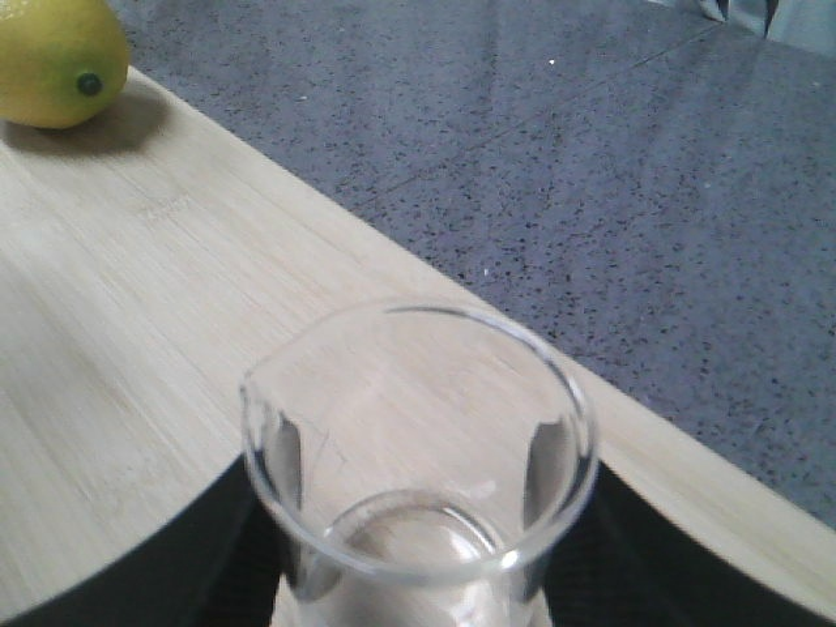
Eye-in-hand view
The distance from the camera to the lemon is 23 centimetres.
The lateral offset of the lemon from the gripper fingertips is 13 centimetres to the left.
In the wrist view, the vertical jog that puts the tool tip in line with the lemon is 7 centimetres up.
